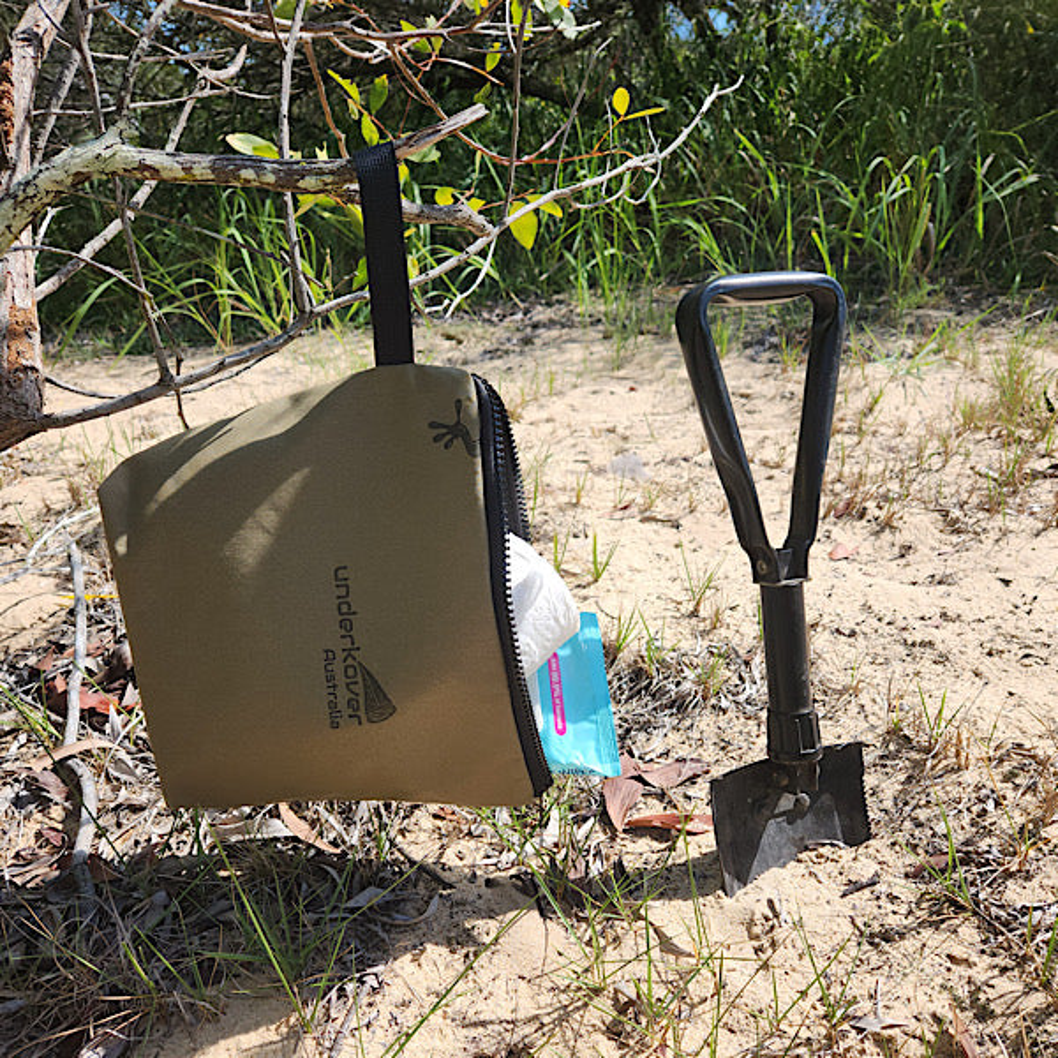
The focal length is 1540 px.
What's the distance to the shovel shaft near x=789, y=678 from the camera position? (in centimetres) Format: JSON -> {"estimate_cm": 112.3}
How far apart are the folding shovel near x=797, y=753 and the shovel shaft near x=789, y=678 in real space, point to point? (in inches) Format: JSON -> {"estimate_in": 2.3}
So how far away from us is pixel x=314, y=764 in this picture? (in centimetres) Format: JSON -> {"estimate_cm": 103.0}
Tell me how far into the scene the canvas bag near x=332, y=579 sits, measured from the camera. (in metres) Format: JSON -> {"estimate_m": 1.013}
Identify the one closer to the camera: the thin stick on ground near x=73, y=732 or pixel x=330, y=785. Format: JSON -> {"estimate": "pixel x=330, y=785"}
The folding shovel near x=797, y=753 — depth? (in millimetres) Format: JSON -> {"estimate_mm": 1132}
